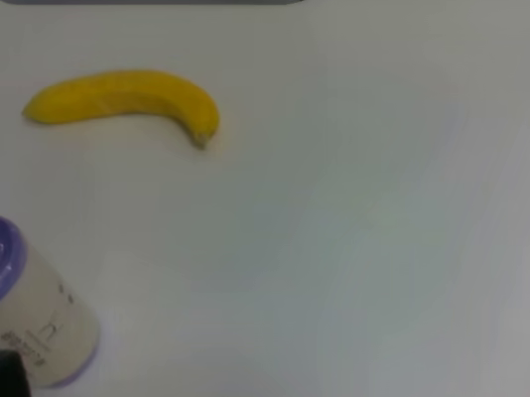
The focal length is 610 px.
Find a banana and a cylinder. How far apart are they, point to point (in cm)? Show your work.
Banana: pixel (129, 95), depth ~ 51.8 cm
Cylinder: pixel (40, 324), depth ~ 34.1 cm
Offset across the image ~ 16.9 cm
Depth offset = 51.8 - 34.1 = 17.7 cm
Distance = sqrt(offset across the image**2 + depth offset**2) = sqrt(16.9**2 + 17.7**2) = 24.5 cm
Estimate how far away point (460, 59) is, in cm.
54.6
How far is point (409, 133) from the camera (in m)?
0.50
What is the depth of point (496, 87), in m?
0.52
